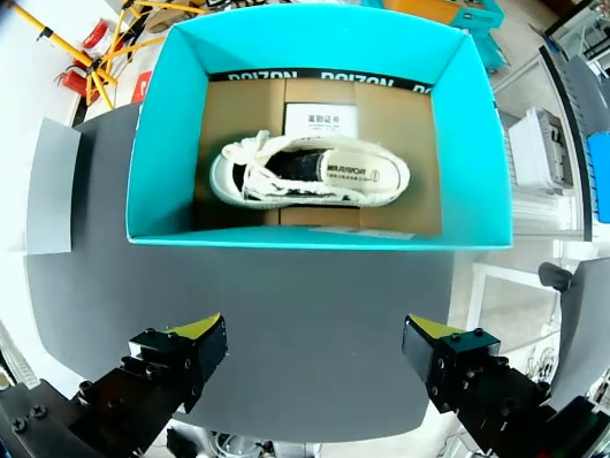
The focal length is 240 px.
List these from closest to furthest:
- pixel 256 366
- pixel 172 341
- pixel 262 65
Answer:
pixel 172 341 → pixel 262 65 → pixel 256 366

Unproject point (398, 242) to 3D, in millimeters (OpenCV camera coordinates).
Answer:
(82, 11, 202)

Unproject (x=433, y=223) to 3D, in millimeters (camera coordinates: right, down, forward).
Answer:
(195, -9, 334)

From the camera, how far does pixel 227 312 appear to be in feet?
1.15

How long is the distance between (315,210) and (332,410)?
352 millimetres

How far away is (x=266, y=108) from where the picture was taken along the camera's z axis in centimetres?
35.0

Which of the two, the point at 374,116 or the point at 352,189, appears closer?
the point at 352,189

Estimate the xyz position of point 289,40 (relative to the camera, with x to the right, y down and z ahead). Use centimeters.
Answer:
(-2.5, -26.0, 26.1)

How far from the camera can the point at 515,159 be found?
1.05m

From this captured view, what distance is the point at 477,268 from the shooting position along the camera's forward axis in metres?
0.99

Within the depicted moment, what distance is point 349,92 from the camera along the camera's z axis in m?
0.34

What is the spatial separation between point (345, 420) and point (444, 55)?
24.69 inches

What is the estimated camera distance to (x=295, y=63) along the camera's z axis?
1.015ft

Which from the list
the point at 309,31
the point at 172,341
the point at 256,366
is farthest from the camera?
the point at 256,366

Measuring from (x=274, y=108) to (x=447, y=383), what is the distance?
0.39 meters

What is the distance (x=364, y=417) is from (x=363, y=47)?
2.000 ft

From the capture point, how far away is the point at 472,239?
25.6 centimetres

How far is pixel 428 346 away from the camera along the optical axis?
0.267 ft

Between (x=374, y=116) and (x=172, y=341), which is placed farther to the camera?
(x=374, y=116)

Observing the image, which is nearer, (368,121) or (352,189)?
(352,189)

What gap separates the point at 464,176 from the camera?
270 millimetres

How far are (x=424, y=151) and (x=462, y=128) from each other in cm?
8.2

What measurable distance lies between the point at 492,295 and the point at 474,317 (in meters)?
0.16
